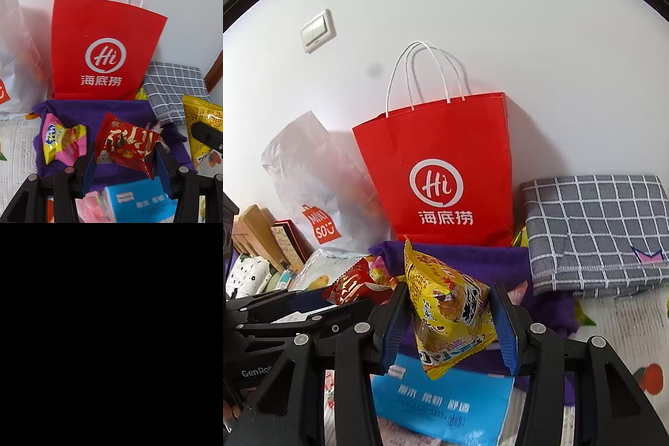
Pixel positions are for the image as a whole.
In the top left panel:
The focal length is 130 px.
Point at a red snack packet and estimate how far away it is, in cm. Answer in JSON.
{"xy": [128, 148], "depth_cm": 10.3}
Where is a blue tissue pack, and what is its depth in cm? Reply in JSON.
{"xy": [139, 203], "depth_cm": 16.6}
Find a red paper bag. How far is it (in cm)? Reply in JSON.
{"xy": [105, 49], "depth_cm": 23.6}
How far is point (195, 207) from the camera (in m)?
0.044
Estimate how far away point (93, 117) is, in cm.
32.2
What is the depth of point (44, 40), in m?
0.251
